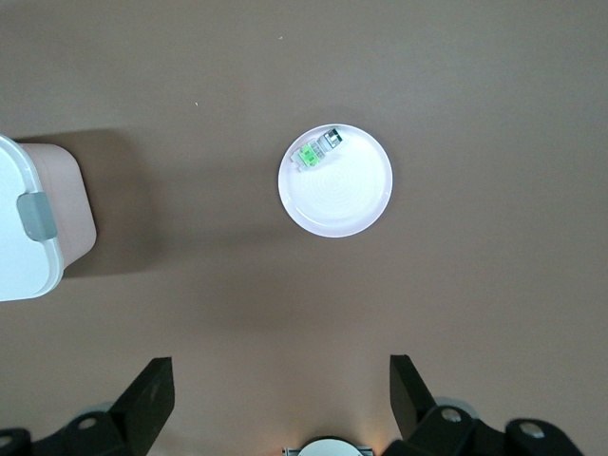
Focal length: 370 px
Of the pink plate at (342, 196) and the surface at (123, 326), the lower depth value goes to the pink plate at (342, 196).
A string stretched from the surface at (43, 318) to the pink plate at (342, 196) would measure 25 inches.
Looking through the camera, the surface at (43, 318) is about 28 inches away.
